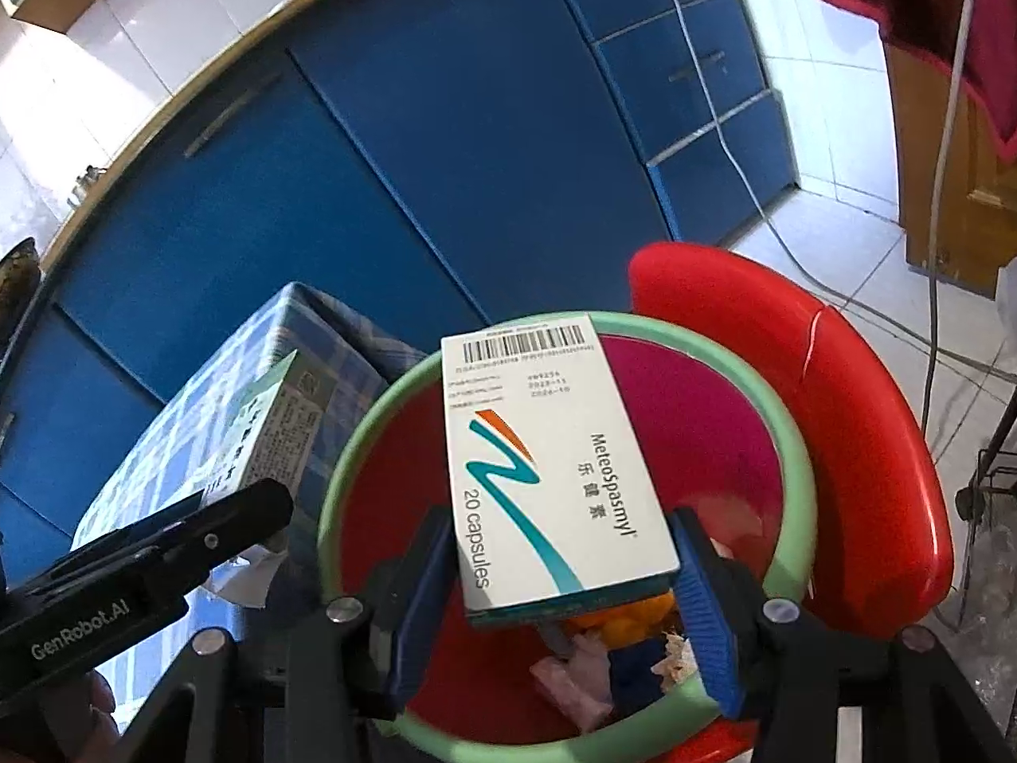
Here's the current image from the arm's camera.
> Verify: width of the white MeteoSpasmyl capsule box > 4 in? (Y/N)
N
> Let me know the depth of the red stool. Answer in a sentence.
It's 6.5 in away.
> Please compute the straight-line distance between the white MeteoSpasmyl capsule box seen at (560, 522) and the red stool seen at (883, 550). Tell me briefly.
Roughly 6.0 in.
